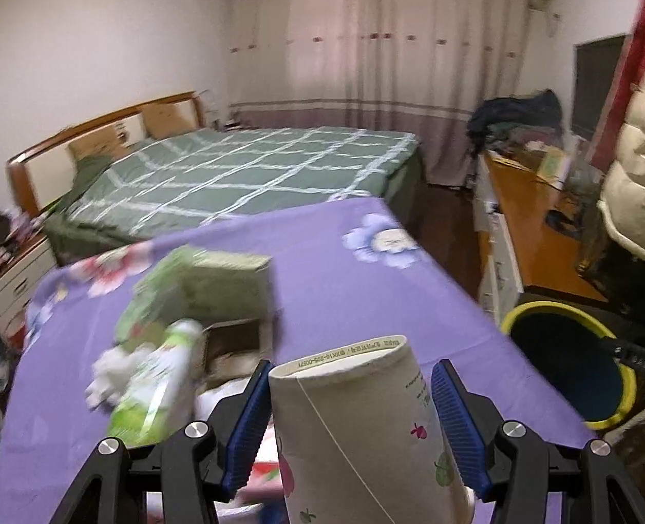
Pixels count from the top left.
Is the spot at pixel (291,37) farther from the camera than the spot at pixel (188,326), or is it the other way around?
the spot at pixel (291,37)
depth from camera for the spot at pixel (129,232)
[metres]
around 1.03 meters
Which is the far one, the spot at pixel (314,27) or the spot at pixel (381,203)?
the spot at pixel (314,27)
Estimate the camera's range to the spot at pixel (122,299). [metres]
around 0.38 meters
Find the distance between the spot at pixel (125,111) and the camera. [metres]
around 1.96 meters
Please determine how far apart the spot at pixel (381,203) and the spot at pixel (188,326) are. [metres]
around 0.39 meters
